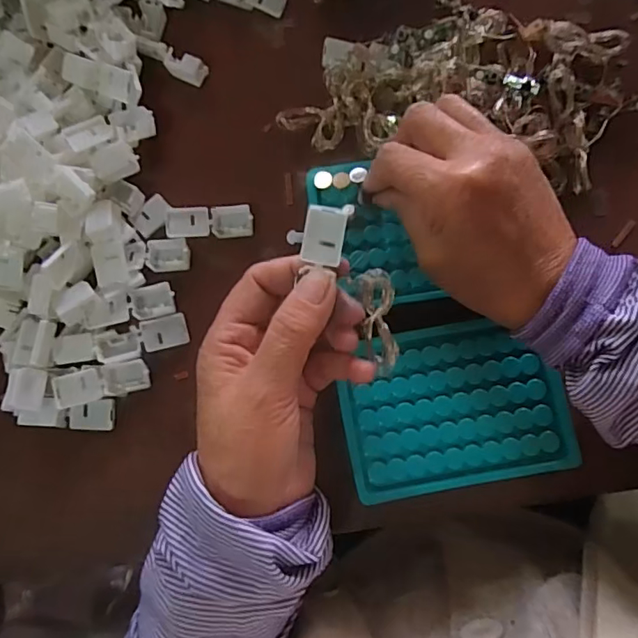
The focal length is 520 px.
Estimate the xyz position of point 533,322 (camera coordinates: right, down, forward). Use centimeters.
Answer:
(10.8, 0.2, 25.9)

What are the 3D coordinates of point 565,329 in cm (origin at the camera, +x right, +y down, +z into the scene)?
(12.1, 0.5, 25.3)

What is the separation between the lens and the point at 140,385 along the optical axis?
0.322m

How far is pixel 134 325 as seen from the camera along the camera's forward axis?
32.6 centimetres

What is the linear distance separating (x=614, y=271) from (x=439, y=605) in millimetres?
226

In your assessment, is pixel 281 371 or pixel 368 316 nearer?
pixel 281 371

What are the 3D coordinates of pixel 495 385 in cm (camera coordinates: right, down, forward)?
(10.8, 4.1, 31.7)

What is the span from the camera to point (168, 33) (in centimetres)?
37.1

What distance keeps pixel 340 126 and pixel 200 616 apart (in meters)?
0.293

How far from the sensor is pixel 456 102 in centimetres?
28.2

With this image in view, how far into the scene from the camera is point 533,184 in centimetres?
25.7

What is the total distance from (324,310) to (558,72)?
0.233 m

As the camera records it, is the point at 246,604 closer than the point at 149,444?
Yes

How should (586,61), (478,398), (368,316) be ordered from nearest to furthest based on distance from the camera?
(368,316) < (478,398) < (586,61)

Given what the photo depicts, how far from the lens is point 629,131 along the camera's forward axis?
34.5cm

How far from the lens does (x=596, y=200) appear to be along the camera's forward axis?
34.2cm

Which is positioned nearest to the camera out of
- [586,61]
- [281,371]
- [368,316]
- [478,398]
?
[281,371]

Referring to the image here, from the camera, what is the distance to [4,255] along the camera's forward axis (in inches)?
12.03

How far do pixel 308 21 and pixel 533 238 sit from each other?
0.243m

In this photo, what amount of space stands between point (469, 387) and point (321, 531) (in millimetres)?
126

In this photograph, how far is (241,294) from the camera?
267 mm

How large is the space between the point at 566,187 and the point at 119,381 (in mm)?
314

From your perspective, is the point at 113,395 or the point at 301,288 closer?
the point at 301,288
